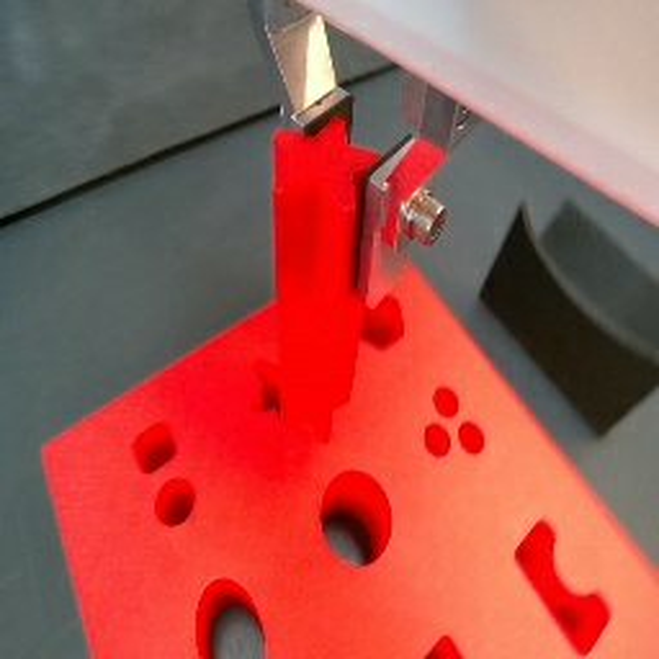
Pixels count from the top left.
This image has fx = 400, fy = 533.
What distance separates point [235, 34] from the camera in cm? Round it.
39 cm.
Distance of point [330, 500] from camera < 10 cm? True or false?
False.
how much further back is point [492, 199] compared to point [250, 487]
(in cm) Round it.
20 cm.
